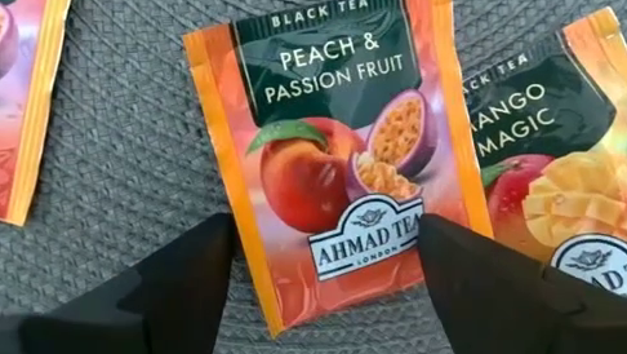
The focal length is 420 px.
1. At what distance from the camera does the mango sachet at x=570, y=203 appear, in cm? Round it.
10 cm
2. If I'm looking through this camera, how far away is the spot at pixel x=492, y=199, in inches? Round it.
4 in
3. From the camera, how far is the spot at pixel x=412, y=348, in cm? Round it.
11 cm
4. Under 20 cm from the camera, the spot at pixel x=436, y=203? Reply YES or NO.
YES
